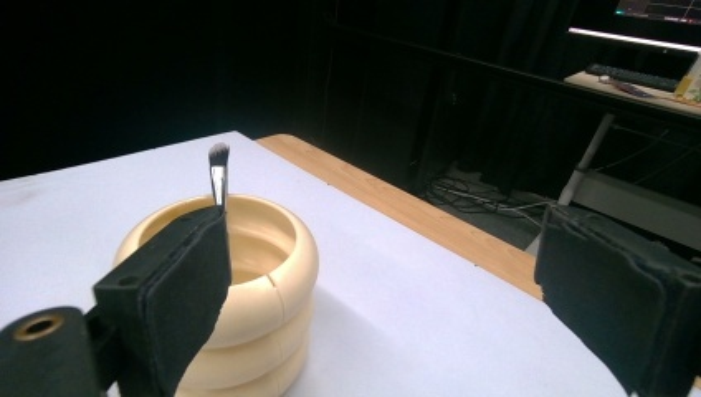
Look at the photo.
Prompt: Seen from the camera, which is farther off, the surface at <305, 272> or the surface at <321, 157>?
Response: the surface at <321, 157>

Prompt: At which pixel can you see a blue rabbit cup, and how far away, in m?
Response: I can't tell, because I don't see any blue rabbit cup.

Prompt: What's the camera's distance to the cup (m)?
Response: 0.163 m

